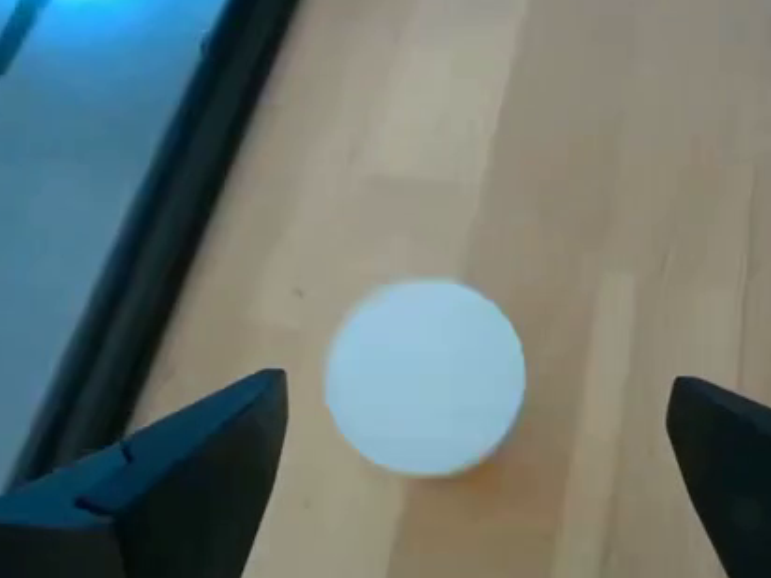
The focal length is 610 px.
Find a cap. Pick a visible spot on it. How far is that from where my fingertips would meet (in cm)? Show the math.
Where the fingertips would meet: at (480, 403), depth ≈ 11.0 cm
Cap: at (423, 376), depth ≈ 13.3 cm
Forward = object depth − fingertip depth = 13.3 − 11.0 = 2.3 cm
Right of the fingertips ≈ -1.0 cm
Down from the fingertips ≈ -0.2 cm
Straight-line distance = √(forward² + right² + down²) = √(2.3² + (-1.0)² + (-0.2)²) = 2.5 cm
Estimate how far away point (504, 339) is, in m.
0.134
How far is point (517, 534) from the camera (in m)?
0.180
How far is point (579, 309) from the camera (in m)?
0.202
